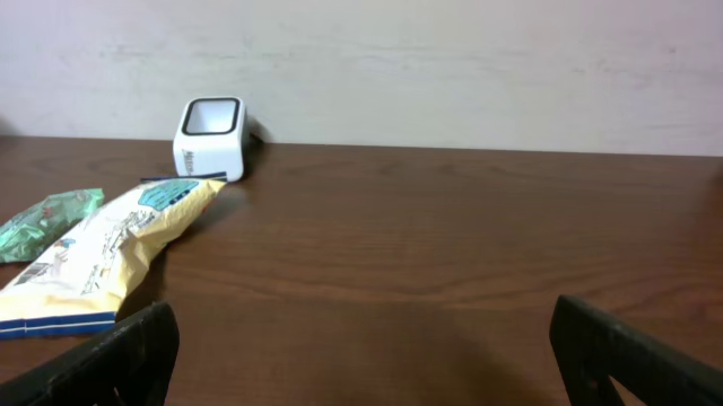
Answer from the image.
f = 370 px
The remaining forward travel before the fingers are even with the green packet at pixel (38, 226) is 24.7 centimetres.
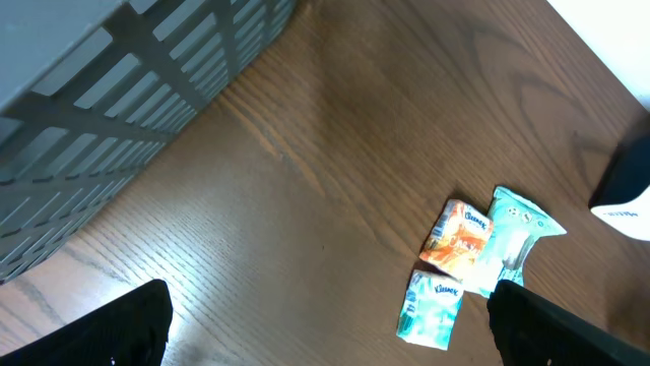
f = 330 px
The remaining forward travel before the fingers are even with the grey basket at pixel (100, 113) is 5.9 centimetres.
